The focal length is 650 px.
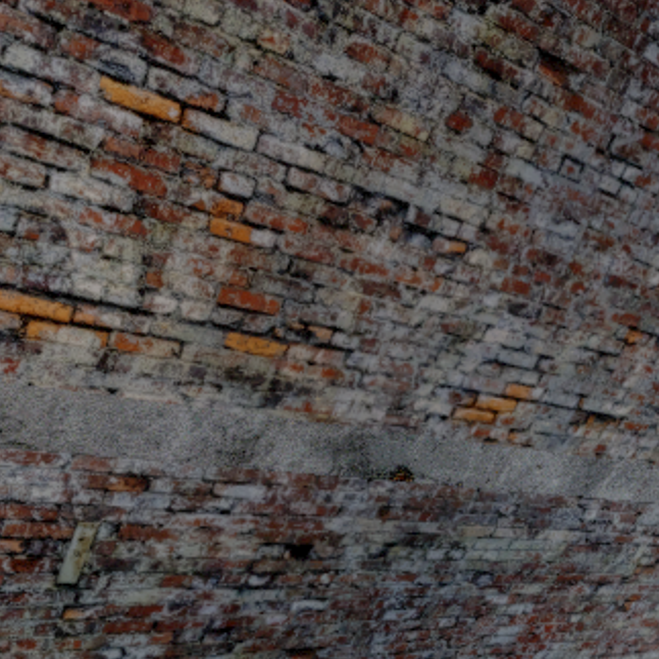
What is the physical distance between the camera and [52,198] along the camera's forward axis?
237 centimetres

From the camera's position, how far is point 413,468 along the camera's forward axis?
371 cm

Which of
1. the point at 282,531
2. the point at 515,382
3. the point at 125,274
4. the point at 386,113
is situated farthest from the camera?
the point at 515,382

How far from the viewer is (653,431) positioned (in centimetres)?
453

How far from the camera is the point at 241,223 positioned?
2.71 metres

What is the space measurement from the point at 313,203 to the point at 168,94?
748 millimetres

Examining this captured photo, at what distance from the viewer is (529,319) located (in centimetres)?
362

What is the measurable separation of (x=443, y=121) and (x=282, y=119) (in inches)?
30.2

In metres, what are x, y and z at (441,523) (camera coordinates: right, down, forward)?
(0.67, 1.17, 4.01)

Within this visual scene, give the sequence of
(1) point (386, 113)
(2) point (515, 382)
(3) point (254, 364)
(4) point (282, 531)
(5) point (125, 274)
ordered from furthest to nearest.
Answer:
(2) point (515, 382), (4) point (282, 531), (3) point (254, 364), (1) point (386, 113), (5) point (125, 274)

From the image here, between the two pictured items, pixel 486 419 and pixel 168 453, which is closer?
pixel 168 453

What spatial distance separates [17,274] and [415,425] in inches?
84.2

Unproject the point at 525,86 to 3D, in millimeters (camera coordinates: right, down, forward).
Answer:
(898, -1123, 3008)

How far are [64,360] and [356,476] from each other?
5.48ft

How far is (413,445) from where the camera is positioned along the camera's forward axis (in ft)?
12.0

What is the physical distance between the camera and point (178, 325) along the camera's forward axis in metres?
2.78

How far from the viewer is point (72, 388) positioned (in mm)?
2695

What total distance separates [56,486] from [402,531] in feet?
6.55

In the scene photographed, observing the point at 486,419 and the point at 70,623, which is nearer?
the point at 70,623

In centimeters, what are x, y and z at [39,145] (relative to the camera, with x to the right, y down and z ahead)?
(-103, -66, 228)

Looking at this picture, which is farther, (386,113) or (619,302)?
(619,302)

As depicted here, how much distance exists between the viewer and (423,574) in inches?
163

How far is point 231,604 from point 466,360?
72.2 inches
